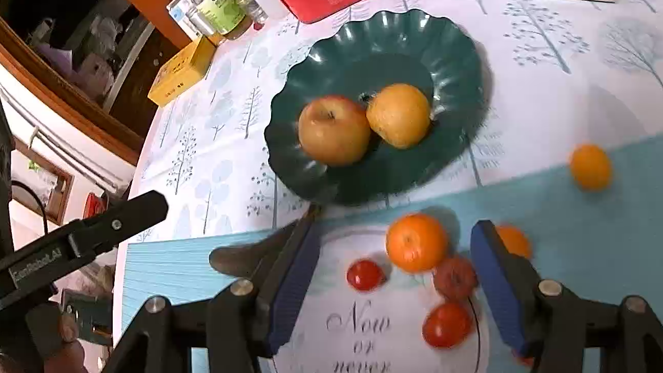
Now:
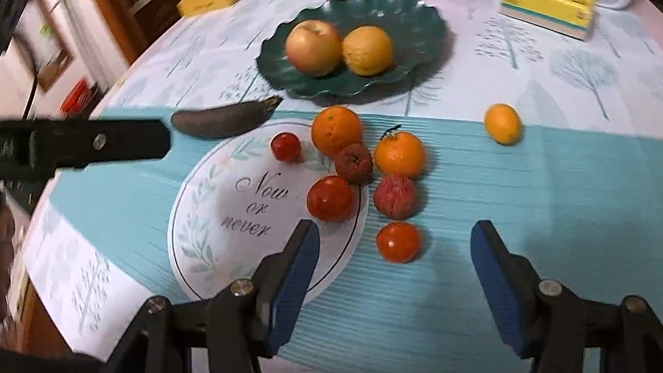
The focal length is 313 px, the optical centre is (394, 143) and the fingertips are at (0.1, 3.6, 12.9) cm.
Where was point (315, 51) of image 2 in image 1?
[342, 145]
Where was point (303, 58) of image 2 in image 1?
[330, 159]
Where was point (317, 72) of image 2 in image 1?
[350, 161]
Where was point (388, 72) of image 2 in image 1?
[431, 133]
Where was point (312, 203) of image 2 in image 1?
[431, 337]
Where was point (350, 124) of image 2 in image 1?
[434, 241]
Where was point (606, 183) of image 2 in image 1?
out of view
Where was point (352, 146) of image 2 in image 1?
[447, 265]
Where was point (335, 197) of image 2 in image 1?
[454, 326]
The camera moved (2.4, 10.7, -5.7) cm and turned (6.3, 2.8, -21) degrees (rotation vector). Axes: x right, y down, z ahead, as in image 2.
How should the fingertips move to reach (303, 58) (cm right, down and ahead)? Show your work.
Match in image 1: (330, 159)
Lens distortion: small
With the camera's turn undone = (330, 159) rotated by (-6.3, -2.8, 21) degrees = (306, 166)
Parallax in y = 166 - 58 = 108 px
Pixels from centre = 166 - 143 = 23 px
Depth = (focal length * move down - pixels from centre * move ahead) / parallax = (313 * 10.7 - 23 * (-5.7)) / 108 = (3349.1 - (-131.1)) / 108 = 3480.2 / 108 = 32.2 cm
Right of the camera ≈ -9.9 cm
Down from the camera ≈ -9.2 cm
Offset = (right, down, depth) - fingertips = (-9.9, -9.2, 32.2) - (0.1, 3.6, 12.9) = (-10.0, -12.8, 19.3) cm
Between the fingers? no
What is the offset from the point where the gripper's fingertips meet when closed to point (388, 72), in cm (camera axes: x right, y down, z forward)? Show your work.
Match in image 1: (431, 133)
Lens distortion: small
With the camera's turn undone = (431, 133) rotated by (-6.3, -2.8, 21) degrees = (411, 178)
Parallax in y = 178 - 72 = 106 px
Pixels from centre = 178 - 143 = 35 px
Depth = (focal length * move down - pixels from centre * move ahead) / parallax = (313 * 10.7 - 35 * (-5.7)) / 106 = (3349.1 - (-199.5)) / 106 = 3548.6 / 106 = 33.5 cm
Right of the camera ≈ -0.7 cm
Down from the camera ≈ -7.8 cm
Offset = (right, down, depth) - fingertips = (-0.7, -7.8, 33.5) - (0.1, 3.6, 12.9) = (-0.8, -11.4, 20.6) cm
Between the fingers? no
